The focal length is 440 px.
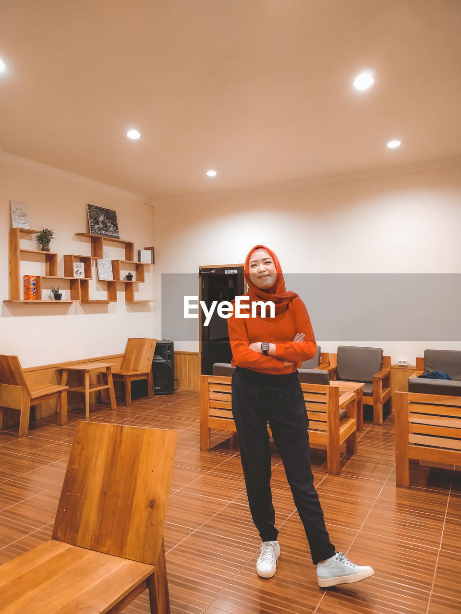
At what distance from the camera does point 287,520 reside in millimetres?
2938

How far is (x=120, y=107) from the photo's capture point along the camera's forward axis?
4086mm

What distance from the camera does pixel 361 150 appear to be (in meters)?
5.32

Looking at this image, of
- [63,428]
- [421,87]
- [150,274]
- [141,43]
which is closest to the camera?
[141,43]

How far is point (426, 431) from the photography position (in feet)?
11.2

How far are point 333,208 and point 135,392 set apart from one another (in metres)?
4.16

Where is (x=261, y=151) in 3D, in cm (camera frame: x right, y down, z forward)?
(38, -189, 530)

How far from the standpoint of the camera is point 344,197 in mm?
6297

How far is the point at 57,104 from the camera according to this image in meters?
4.02

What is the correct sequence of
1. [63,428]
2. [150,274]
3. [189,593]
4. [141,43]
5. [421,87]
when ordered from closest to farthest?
[189,593] → [141,43] → [421,87] → [63,428] → [150,274]

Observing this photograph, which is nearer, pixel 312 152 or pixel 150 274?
pixel 312 152

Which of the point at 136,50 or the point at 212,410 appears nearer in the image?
the point at 136,50

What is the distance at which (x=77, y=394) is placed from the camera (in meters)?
6.32

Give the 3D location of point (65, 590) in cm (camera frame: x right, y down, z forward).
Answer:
(-50, 86, 131)

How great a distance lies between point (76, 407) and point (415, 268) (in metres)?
5.10

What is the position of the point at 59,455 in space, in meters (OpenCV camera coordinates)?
(-1.68, 1.46, 4.30)

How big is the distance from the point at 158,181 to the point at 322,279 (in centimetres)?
288

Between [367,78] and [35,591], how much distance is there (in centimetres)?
394

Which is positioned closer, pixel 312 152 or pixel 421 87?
pixel 421 87

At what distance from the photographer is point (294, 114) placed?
4289 mm

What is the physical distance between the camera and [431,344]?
5746 millimetres

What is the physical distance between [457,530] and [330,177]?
4.86 meters

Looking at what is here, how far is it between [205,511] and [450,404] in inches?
79.0
